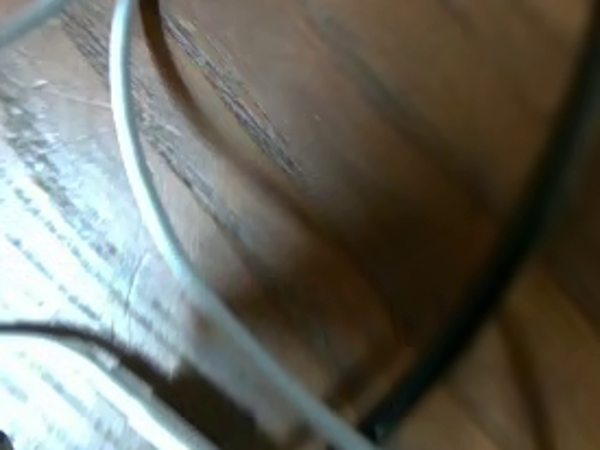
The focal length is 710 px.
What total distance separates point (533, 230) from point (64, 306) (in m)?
0.081

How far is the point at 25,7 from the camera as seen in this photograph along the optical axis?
115mm

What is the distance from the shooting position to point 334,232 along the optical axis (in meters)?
0.116

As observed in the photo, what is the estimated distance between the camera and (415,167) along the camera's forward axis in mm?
112

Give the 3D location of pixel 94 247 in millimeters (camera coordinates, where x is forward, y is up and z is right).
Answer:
(122, -4, -35)

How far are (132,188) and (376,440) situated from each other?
60mm

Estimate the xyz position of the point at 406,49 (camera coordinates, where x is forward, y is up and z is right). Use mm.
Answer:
(108, 27, 16)

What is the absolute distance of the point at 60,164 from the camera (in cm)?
12.0

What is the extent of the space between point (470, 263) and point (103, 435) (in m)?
0.074

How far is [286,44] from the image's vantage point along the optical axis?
0.111m

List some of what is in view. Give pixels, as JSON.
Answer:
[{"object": "black strand", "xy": [557, 158]}, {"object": "white strand", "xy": [129, 145]}]

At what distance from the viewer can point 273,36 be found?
0.111 meters

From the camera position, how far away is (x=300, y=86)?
11.2cm

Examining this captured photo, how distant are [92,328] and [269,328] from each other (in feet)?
0.105

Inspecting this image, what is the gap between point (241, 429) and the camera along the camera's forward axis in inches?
4.96
